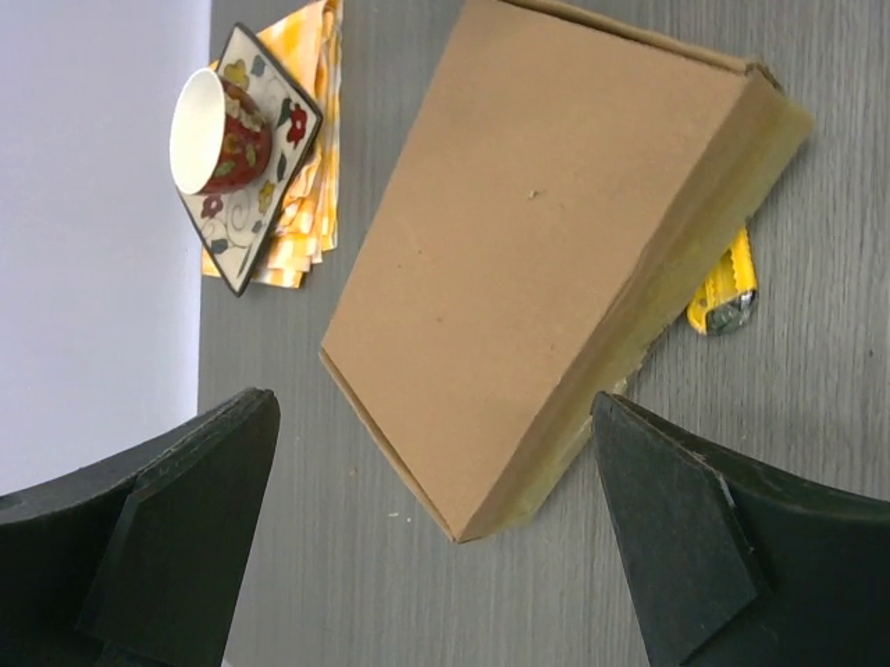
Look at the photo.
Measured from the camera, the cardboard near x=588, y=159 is 255 mm away.
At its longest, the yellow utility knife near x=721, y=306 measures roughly 41 mm.
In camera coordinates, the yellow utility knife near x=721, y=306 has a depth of 267 mm.
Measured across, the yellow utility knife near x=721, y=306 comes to 25 mm.
